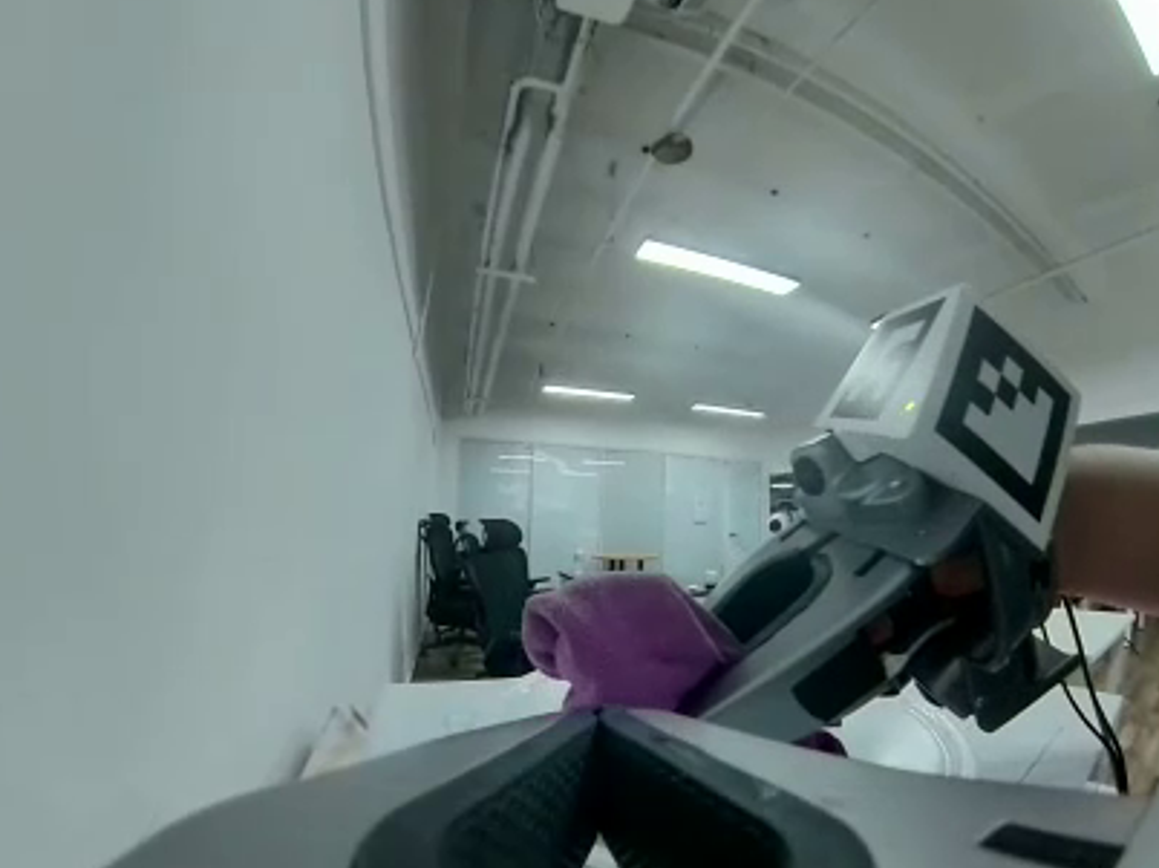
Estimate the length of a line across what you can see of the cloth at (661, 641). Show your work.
Real size ≈ 7.7 cm
Opposite edges: (523, 641), (736, 641)
Size in the image = 736 − 523 = 213 px
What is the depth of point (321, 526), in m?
0.93
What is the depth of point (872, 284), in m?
3.63
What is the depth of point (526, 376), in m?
5.50
